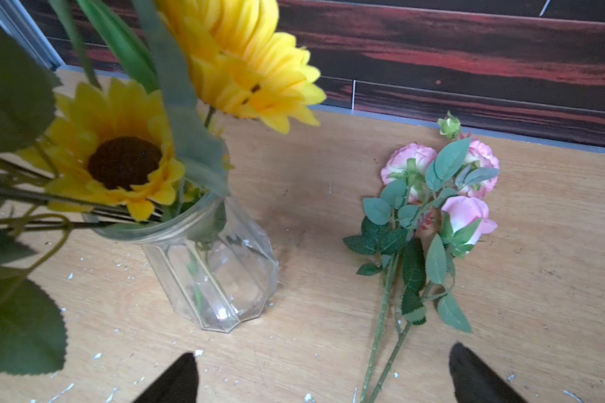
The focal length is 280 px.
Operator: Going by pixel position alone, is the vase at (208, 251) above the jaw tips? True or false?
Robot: True
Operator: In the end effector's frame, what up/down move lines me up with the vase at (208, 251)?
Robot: Down by 44 mm
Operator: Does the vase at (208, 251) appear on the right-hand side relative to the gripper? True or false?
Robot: False
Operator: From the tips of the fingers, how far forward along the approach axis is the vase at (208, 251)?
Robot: 123 mm
